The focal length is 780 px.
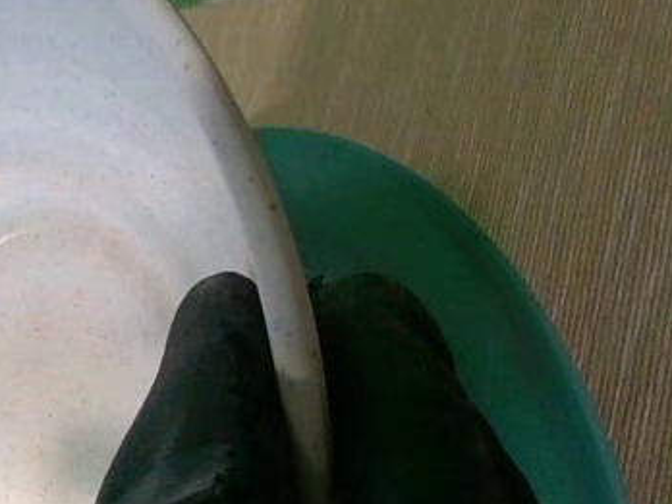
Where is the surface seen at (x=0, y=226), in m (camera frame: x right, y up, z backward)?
(-0.063, 0.005, -0.140)

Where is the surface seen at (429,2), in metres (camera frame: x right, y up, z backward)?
(0.026, 0.071, -0.227)

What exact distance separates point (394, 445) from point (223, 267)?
4.8 cm

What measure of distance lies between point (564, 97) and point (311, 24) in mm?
96

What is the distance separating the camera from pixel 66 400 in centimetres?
13.6

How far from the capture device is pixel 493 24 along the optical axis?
21.1 cm

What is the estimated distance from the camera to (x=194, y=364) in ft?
0.239

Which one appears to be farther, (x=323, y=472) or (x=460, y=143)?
(x=460, y=143)

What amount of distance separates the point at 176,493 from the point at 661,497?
4.72 inches

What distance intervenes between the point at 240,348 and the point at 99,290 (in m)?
0.068

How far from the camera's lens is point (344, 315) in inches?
3.08

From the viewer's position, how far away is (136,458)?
2.67 inches

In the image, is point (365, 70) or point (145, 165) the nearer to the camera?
point (145, 165)

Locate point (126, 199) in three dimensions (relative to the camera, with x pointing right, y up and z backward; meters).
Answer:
(-0.034, 0.008, -0.124)

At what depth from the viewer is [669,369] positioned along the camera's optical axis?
0.161m

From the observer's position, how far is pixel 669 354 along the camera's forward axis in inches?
6.39

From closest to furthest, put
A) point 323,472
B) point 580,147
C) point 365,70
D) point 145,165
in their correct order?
point 323,472 < point 145,165 < point 580,147 < point 365,70

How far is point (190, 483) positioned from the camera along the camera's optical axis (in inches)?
2.45

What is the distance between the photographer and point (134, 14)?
3.05 inches

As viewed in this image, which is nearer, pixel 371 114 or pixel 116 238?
pixel 116 238

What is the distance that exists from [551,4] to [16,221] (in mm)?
141

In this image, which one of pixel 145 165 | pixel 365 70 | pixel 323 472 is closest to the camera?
pixel 323 472

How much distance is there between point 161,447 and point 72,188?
0.076 m
